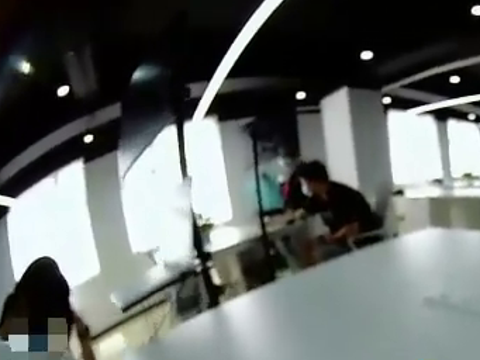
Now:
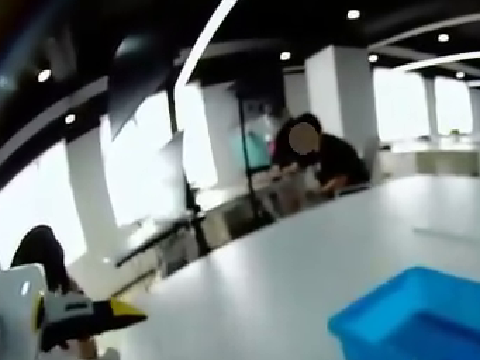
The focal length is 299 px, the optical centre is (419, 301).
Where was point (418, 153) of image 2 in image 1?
[431, 199]
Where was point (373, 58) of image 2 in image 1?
[387, 100]
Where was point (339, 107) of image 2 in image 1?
[354, 150]
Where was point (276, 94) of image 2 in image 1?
[290, 136]
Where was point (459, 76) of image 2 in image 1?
[471, 118]
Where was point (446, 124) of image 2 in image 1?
[459, 167]
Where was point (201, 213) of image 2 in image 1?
[211, 260]
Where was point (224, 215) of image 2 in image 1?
[236, 255]
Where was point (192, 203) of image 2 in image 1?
[200, 251]
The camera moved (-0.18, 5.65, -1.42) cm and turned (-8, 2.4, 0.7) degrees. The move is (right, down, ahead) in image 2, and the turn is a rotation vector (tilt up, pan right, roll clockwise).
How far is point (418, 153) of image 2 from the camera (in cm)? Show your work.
In image 1: (431, 199)
Lens distortion: too large to triangulate
Estimated depth ≈ 290.7 cm
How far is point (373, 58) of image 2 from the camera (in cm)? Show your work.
In image 1: (387, 100)
Lens distortion: too large to triangulate
Estimated depth ≈ 353.4 cm
